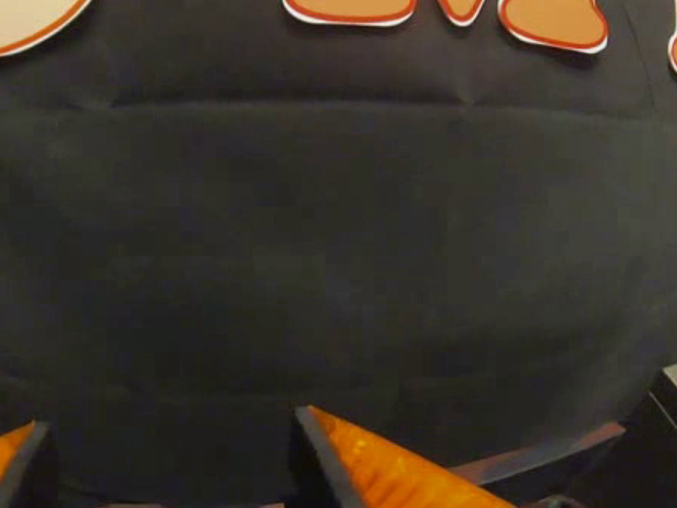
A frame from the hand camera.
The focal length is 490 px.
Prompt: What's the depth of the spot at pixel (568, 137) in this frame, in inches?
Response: 19.7

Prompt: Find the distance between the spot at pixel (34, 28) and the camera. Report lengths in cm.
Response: 31.1

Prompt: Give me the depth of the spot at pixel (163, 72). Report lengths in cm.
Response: 36.4

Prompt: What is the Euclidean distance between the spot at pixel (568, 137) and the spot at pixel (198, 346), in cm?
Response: 49.1

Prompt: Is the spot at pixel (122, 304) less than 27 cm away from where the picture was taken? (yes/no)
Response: No.

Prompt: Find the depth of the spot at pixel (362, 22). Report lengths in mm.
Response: 385

